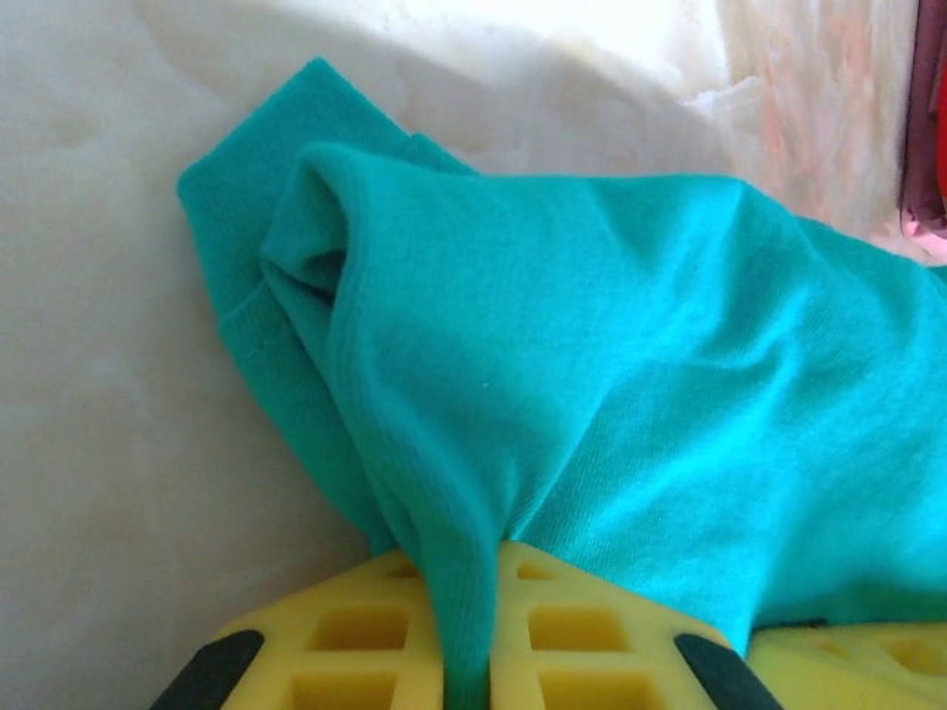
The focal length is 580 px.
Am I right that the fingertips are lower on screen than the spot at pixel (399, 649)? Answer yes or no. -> no
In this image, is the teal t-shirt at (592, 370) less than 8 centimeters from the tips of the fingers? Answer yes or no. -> yes
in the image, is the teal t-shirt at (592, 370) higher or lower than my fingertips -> higher
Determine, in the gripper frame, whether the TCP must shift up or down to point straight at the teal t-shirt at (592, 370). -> up
